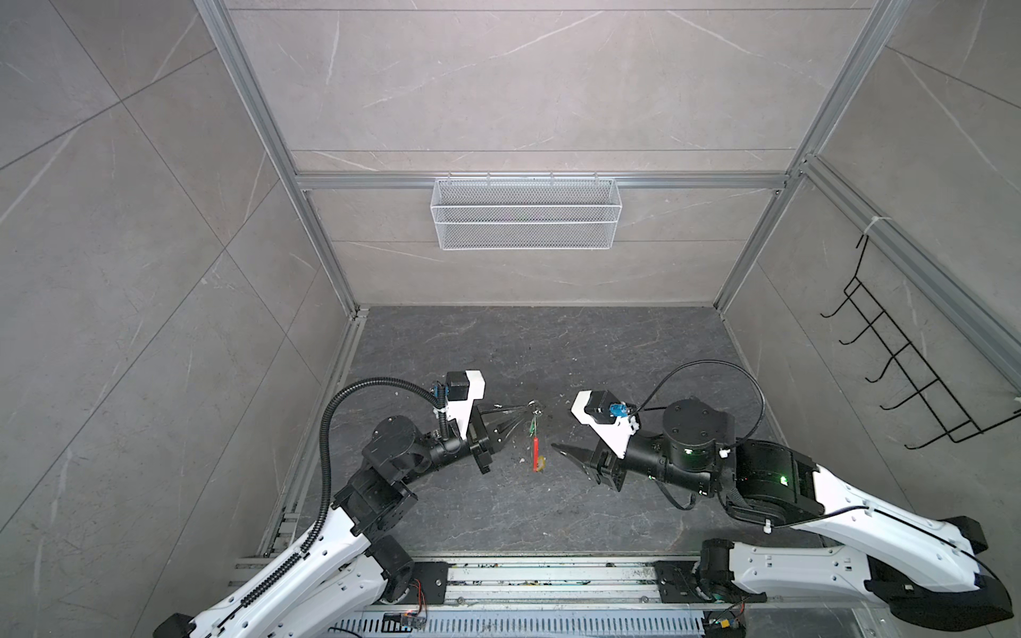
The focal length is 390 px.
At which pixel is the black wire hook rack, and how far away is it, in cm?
(881, 326), 73.4 cm
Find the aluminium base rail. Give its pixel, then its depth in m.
(473, 581), 0.765 m
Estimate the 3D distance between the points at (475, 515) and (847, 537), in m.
0.634
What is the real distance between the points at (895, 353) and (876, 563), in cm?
39.0
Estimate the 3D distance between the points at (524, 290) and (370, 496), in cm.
82.4
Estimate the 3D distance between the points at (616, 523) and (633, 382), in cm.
37.7
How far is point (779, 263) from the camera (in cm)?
100.4
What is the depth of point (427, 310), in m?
1.221
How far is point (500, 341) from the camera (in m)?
1.141
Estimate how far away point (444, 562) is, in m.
0.782
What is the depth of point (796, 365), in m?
0.979
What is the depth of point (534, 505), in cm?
85.1
